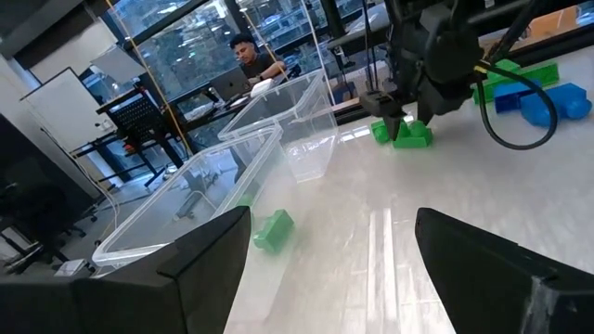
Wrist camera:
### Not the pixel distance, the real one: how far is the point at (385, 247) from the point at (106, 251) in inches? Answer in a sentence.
Taking depth into account, the point at (385, 247) and the point at (106, 251) are 13 inches apart.

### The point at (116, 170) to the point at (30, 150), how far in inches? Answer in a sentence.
The direct distance between the point at (116, 170) and the point at (30, 150) works out to 36 inches.

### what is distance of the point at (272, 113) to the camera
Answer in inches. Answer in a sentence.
From where the picture was taken, the point at (272, 113) is about 29 inches away.

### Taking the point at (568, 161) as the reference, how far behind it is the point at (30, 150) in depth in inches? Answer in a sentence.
The front-to-back separation from the point at (568, 161) back to the point at (30, 150) is 124 inches.

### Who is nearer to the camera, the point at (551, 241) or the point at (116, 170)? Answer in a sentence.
Between the point at (551, 241) and the point at (116, 170), the lens is nearest to the point at (551, 241).

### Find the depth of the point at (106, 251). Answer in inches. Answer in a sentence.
Along the camera's viewing axis, the point at (106, 251) is 14 inches out.

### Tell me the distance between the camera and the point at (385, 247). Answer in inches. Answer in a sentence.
From the viewpoint of this photo, the point at (385, 247) is 14 inches away.

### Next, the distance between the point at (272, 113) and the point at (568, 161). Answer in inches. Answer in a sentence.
The distance separating the point at (272, 113) and the point at (568, 161) is roughly 22 inches.

